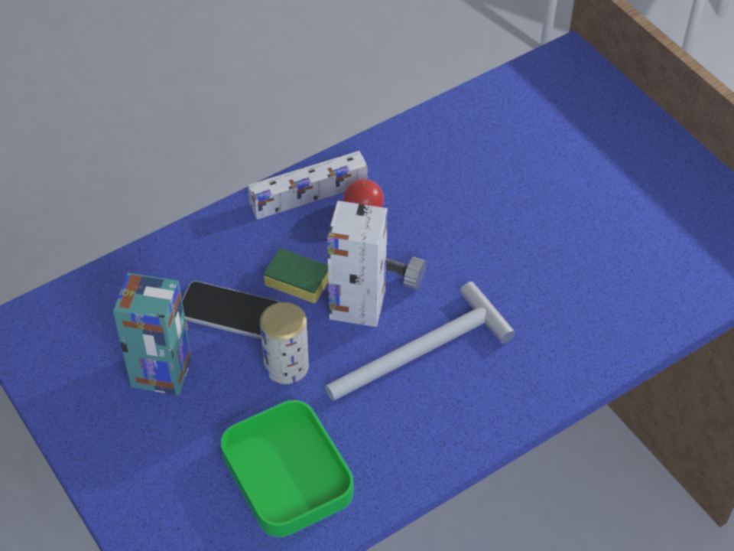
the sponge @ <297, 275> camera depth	2.1 m
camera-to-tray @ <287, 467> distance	1.9 m
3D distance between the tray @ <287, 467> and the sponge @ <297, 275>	0.3 m
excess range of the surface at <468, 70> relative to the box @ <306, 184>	1.5 m
